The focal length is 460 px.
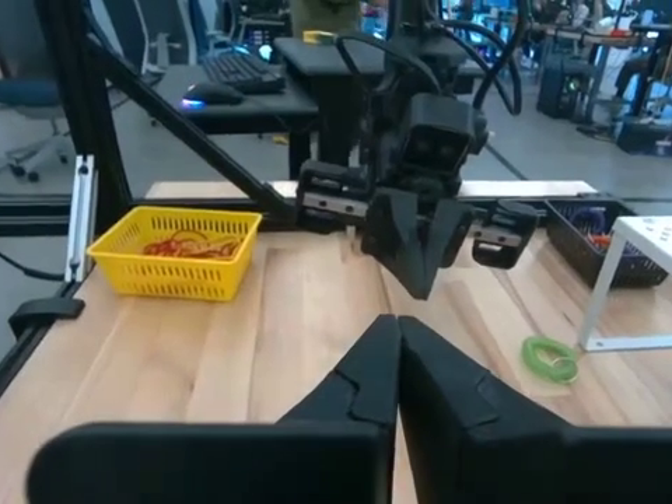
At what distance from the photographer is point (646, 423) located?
0.348 meters

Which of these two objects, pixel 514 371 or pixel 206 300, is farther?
pixel 206 300

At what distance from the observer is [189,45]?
3.586 m

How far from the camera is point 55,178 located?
2.908 m

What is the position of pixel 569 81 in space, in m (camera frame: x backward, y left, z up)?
(-4.079, -2.158, 1.573)

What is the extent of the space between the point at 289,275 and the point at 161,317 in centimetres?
14.3

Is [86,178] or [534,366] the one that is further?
[86,178]

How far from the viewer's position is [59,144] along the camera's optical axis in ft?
10.815

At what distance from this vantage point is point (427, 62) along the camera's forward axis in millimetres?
353

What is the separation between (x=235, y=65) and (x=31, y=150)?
251.0 centimetres

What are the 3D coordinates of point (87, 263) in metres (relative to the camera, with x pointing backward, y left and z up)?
(-0.528, 0.281, -0.014)

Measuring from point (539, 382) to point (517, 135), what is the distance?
12.854 ft

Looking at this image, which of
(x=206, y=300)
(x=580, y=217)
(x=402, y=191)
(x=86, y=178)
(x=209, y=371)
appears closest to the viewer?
(x=402, y=191)

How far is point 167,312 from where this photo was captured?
0.468 meters

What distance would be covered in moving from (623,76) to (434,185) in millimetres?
4468

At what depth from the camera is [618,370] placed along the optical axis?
15.76 inches

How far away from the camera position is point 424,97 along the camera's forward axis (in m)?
0.325

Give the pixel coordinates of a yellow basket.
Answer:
(178, 252)
